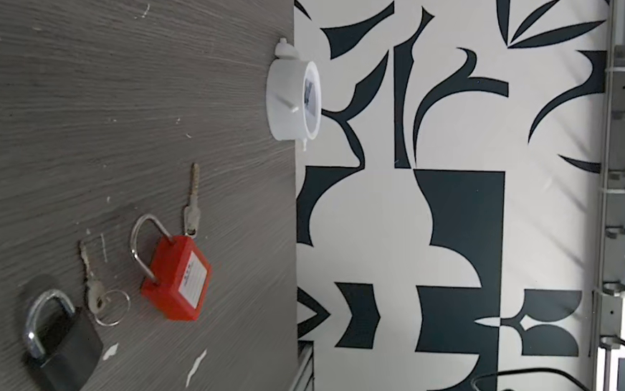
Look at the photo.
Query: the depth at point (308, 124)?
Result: 0.572 m
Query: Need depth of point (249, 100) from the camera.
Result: 0.495 m
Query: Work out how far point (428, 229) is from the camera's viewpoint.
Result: 0.696 m
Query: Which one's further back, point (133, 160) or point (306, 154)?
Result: Point (306, 154)
